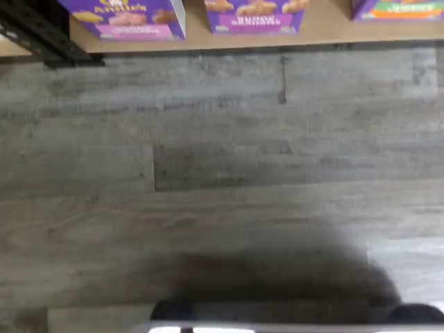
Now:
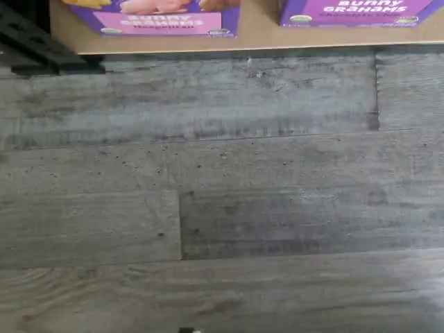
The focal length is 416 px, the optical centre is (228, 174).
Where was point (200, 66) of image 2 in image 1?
[167, 61]
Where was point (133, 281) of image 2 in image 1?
[122, 205]
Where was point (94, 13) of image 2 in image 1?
[95, 25]
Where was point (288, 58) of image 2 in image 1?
[226, 56]
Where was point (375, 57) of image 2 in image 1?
[282, 55]
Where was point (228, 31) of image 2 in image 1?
[178, 37]
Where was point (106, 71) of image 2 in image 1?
[105, 65]
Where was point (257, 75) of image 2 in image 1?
[205, 67]
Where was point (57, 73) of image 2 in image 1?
[74, 65]
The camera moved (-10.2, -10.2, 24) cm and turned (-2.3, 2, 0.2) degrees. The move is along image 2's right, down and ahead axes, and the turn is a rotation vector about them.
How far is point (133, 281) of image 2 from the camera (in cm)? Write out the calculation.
Same point in image 1: (122, 205)
Lens distortion: small
With the camera's turn undone = (122, 205) rotated by (2.3, -2, -0.2) degrees = (107, 189)
Shift in y = 189 − 281 = -92 px
Pixels from centre = 189 − 174 = 15 px
Depth = (focal length × move down − pixels from centre × move ahead) / shift = (416 × (-10.2) − 15 × 24) / (-92) = (-4243.2 − 360) / (-92) = -4603.2 / (-92) = 50.0 cm
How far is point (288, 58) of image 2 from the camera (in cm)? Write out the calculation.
Same point in image 1: (226, 56)
Lens distortion: small
With the camera's turn undone = (226, 56) rotated by (2.3, -2, -0.2) degrees = (211, 38)
Shift in x = 211 − 288 = -77 px
Pixels from centre = 211 − 228 = -17 px
Depth = (focal length × move right − pixels from centre × move ahead) / shift = (416 × (-10.2) − (-17) × 24) / (-77) = (-4243.2 − (-408)) / (-77) = -3835.2 / (-77) = 49.8 cm
